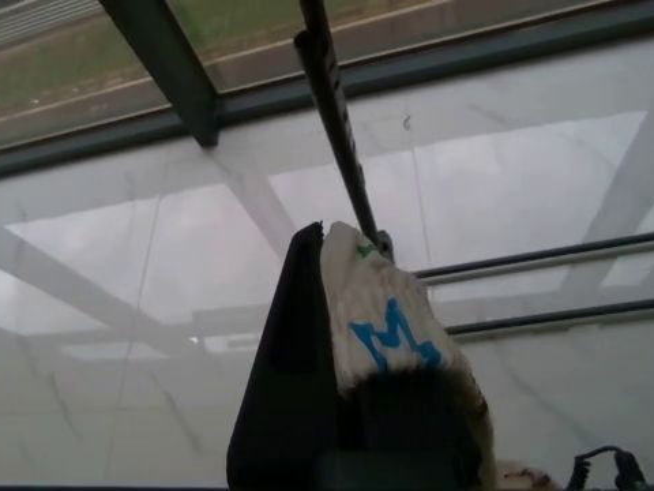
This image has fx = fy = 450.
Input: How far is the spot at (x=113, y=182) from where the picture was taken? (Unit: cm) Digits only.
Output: 140.3
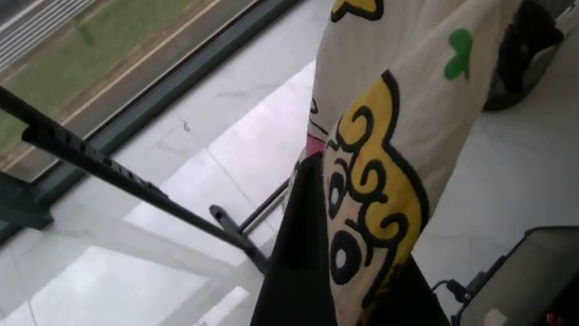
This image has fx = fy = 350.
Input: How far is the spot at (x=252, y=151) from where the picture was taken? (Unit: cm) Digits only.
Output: 121.2
